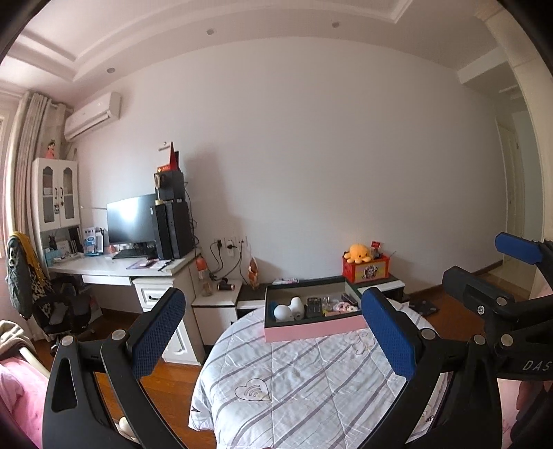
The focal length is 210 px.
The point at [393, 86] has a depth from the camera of 1.42 metres.
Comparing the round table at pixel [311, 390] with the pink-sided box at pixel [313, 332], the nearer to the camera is the round table.
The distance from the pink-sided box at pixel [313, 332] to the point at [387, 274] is 1.21 metres.
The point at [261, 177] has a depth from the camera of 1.52 metres.
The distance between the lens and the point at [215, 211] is 1.55 metres.
